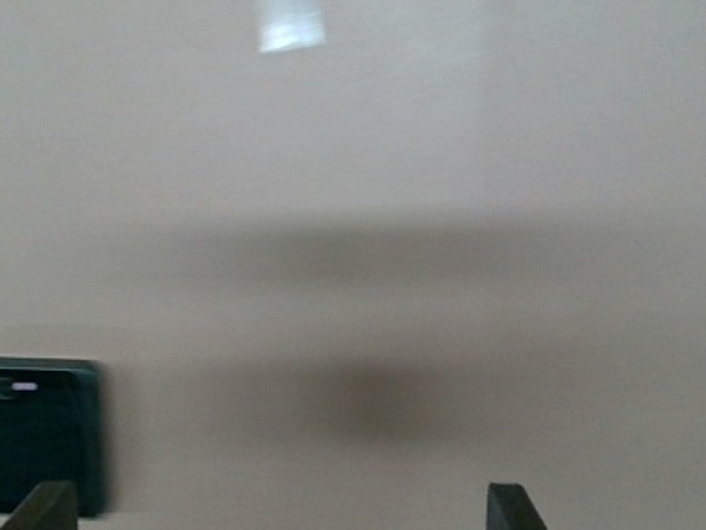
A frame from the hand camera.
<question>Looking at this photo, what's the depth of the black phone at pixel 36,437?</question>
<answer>Roughly 14.1 inches.</answer>
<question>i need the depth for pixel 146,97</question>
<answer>I'd estimate 13.0 inches.</answer>
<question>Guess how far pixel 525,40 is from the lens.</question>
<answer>12.5 inches.</answer>
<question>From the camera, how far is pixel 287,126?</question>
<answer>It's about 13.0 inches away.</answer>
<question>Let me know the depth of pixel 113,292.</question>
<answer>About 13.9 inches.</answer>
